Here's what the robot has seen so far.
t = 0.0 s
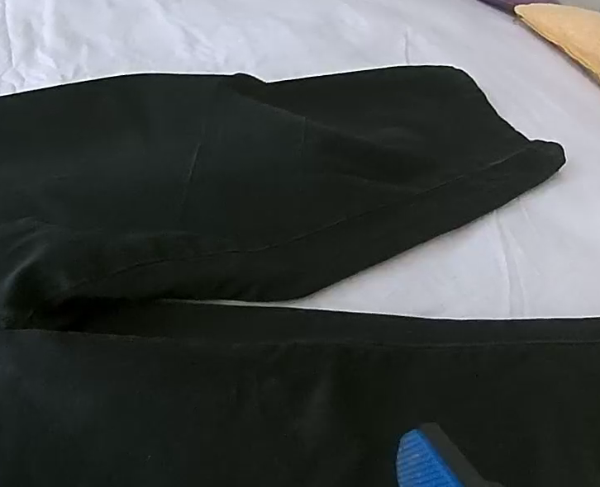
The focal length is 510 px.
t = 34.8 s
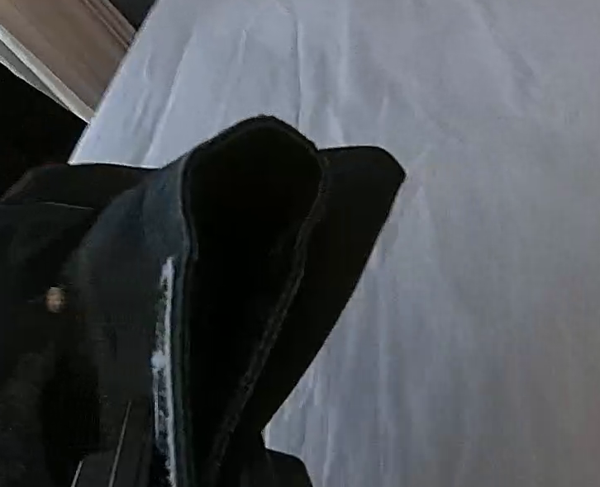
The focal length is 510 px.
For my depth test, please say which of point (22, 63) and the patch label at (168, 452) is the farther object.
point (22, 63)
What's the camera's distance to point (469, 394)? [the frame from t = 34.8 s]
22.5 cm
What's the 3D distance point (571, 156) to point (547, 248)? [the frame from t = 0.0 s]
21.1 cm
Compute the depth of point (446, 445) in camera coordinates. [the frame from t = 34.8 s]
21.5 cm
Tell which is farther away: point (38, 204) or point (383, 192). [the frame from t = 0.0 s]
point (383, 192)
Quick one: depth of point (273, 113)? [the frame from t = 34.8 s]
42.8 cm
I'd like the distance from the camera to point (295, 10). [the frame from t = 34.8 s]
53.0 cm
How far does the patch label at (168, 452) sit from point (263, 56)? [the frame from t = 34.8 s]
46.9 cm
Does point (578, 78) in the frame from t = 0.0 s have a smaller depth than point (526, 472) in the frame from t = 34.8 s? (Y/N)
N
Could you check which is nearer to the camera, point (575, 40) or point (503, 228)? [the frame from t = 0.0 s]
point (503, 228)
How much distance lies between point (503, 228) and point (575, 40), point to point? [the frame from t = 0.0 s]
65.0 cm
